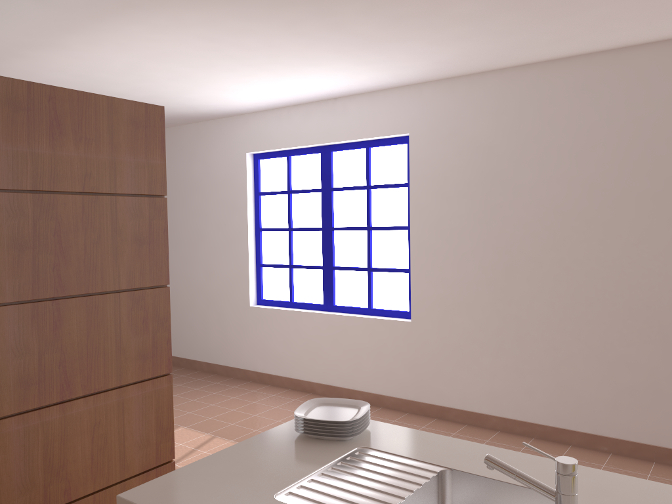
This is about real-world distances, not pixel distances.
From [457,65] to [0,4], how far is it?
263 centimetres

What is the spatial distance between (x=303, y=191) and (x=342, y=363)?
1528 mm

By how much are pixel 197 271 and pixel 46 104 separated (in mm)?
3814

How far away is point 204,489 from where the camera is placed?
1.47 m

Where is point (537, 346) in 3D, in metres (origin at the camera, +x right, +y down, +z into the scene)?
(1.35, 0.64, 3.90)

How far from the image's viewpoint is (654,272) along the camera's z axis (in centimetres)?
347

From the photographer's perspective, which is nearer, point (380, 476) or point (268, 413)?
point (380, 476)

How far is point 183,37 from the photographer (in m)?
3.17

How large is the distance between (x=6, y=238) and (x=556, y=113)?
3.21 metres

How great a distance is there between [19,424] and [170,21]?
1996mm

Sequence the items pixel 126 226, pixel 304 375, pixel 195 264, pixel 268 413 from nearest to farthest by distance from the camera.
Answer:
pixel 126 226 → pixel 268 413 → pixel 304 375 → pixel 195 264

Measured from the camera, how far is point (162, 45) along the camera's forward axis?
10.9 feet

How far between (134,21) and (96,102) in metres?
0.83

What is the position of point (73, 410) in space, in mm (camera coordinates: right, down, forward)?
(-1020, 617, 2264)

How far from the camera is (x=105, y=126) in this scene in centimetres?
236

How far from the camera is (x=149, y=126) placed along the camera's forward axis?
2523 mm

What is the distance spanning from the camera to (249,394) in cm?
507

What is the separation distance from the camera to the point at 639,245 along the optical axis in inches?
138

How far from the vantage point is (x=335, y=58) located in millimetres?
3622

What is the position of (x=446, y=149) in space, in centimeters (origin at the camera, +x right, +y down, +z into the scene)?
(80, -74, 422)

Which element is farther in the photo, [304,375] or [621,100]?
[304,375]

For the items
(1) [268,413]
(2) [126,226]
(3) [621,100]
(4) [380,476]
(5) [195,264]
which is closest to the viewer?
(4) [380,476]

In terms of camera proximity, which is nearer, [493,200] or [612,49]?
[612,49]
